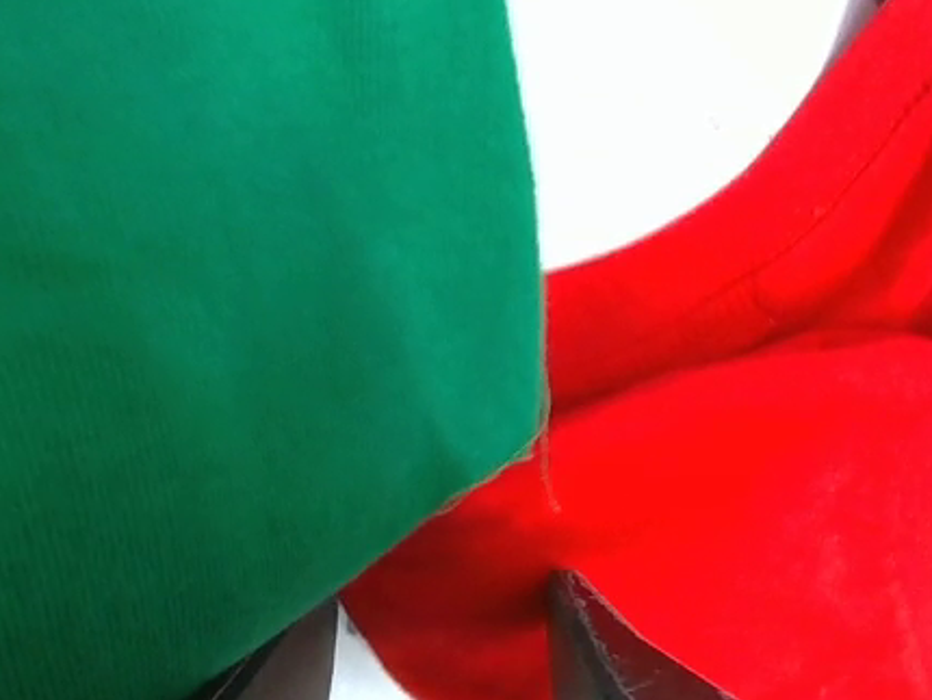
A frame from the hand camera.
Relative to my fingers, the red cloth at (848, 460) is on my right.
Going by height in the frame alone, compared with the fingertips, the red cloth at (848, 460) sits higher.
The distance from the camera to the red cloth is 7 inches.
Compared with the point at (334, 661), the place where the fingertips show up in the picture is higher.
